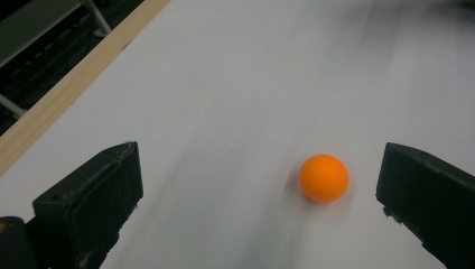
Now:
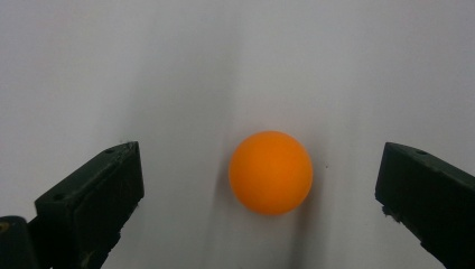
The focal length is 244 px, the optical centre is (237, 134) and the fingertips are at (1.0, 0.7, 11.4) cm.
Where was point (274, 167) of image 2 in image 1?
[326, 170]
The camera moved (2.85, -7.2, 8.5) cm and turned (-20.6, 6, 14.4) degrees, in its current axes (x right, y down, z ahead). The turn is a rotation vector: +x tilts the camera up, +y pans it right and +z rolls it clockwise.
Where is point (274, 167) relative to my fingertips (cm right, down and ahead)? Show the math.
Same point in image 1: (326, 170)
Lens distortion: small
Corrected for the turn = (326, 170) rotated by (20.6, -6, -14.4) degrees = (295, 62)
Disparity in y = 62 - 167 = -105 px
Pixels from centre = 62 - 134 = -72 px
Depth = (focal length · move down - pixels from centre · move ahead) / disparity = (244 · (-7.2) - (-72) · 8.5) / (-105) = (-1756.8 - (-612)) / (-105) = -1144.8 / (-105) = 10.9 cm
Right of the camera = (x - centre x) · depth / focal length = (274 - 237) · 10.9 / 244 = 1.7 cm
Down from the camera = (y - centre y) · depth / focal length = (167 - 134) · 10.9 / 244 = 1.5 cm
From the fingertips = (right, down, depth) - fingertips = (1.7, 1.5, 10.9) - (1.0, 0.7, 11.4) = (0.7, 0.8, -0.5) cm
Between the fingers? yes
